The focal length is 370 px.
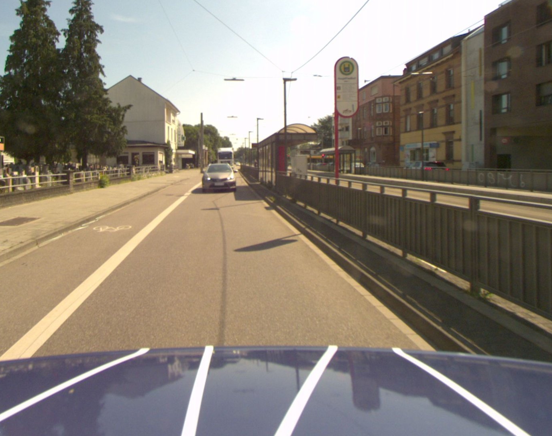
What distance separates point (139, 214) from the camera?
1107 cm

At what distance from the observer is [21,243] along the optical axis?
6551 millimetres

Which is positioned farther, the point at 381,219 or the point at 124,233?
the point at 124,233

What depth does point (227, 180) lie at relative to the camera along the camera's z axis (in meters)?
18.7

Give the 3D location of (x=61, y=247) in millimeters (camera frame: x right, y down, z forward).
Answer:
(-4313, 635, 6821)

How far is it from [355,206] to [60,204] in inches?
412

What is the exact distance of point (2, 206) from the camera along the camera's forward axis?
980 cm

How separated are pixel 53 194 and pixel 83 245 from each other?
7771 mm

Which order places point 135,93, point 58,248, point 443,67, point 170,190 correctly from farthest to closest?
point 135,93
point 443,67
point 170,190
point 58,248

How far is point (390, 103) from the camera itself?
56570 mm

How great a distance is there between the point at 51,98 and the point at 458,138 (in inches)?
1520

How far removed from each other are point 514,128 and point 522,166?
11.2 feet

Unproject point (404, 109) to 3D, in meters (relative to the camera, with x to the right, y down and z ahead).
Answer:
(16.52, -14.65, 50.80)

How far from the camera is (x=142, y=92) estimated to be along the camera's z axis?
46.9 meters

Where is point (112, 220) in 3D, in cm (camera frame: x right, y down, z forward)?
(-479, 10, 1009)

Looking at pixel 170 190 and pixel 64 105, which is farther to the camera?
pixel 64 105

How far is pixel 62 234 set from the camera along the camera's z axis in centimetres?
764

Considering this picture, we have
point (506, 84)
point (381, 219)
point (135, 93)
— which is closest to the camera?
point (381, 219)

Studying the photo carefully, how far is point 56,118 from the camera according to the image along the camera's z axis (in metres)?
24.7

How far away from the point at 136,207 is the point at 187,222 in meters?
4.38

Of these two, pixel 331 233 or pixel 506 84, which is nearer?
pixel 331 233

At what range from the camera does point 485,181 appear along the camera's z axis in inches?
825

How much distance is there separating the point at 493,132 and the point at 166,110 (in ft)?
121
